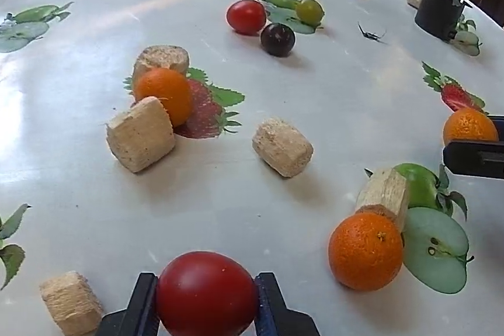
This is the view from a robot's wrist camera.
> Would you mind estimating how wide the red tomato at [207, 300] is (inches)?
Around 1.2 inches
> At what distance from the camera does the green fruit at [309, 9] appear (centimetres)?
Around 30.8 centimetres
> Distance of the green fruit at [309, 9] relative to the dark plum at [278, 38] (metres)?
Around 0.085 metres
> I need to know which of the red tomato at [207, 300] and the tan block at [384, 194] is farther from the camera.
The tan block
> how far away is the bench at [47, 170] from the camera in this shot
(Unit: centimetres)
Around 18.7 centimetres
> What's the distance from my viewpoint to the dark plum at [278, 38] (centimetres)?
Around 26.3 centimetres
